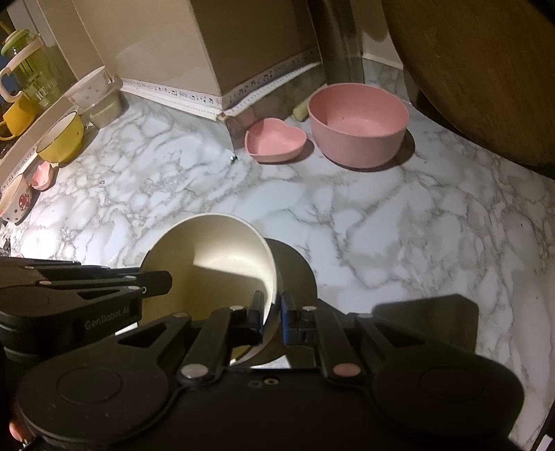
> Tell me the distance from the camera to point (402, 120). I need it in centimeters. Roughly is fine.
23
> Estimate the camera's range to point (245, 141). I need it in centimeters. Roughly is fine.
29
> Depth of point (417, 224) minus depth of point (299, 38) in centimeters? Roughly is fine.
-5
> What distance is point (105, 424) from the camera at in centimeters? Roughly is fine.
3
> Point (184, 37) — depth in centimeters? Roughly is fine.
20
